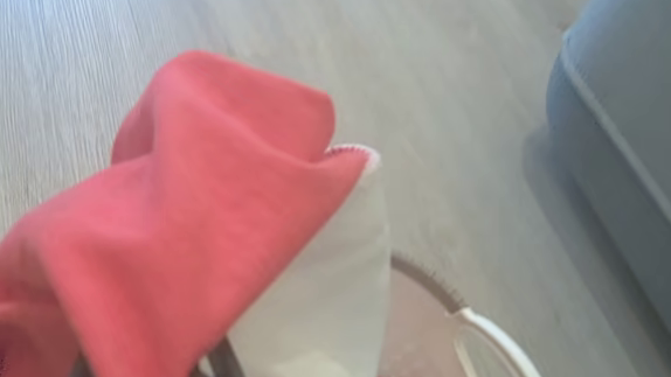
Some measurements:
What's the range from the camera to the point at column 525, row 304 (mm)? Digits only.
606

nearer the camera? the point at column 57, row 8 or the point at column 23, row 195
point at column 23, row 195

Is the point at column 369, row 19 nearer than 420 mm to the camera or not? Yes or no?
no

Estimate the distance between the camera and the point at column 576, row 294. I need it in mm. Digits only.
635

